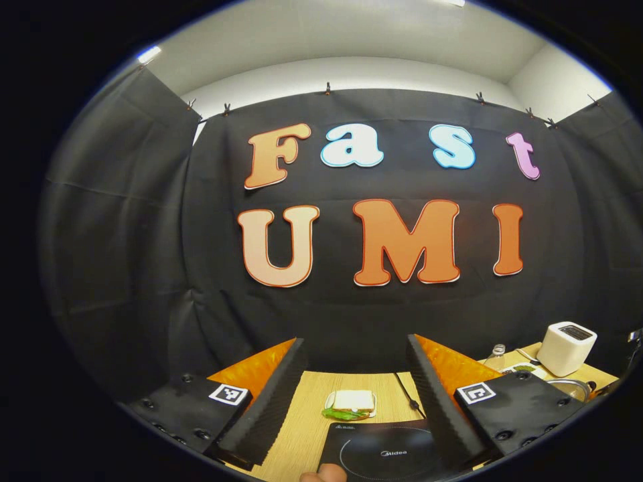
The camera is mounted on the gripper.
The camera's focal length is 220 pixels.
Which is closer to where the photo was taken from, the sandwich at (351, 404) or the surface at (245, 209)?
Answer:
The sandwich at (351, 404)
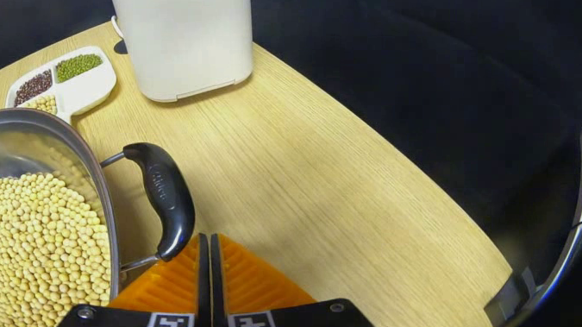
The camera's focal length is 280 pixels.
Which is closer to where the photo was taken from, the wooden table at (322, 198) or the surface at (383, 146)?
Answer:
The wooden table at (322, 198)
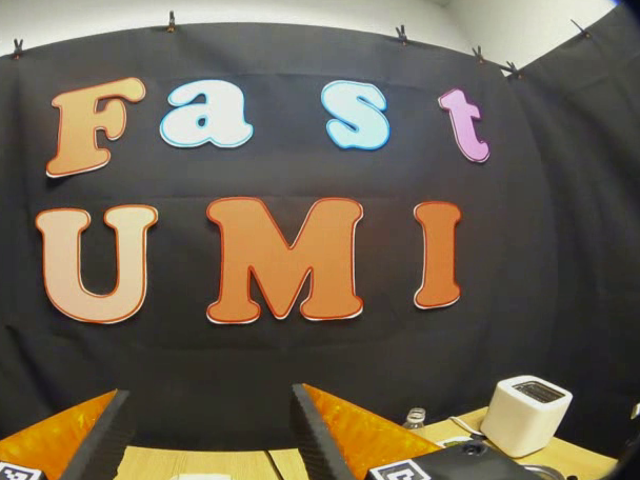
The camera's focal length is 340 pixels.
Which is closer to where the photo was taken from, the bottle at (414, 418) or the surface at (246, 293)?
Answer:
The bottle at (414, 418)
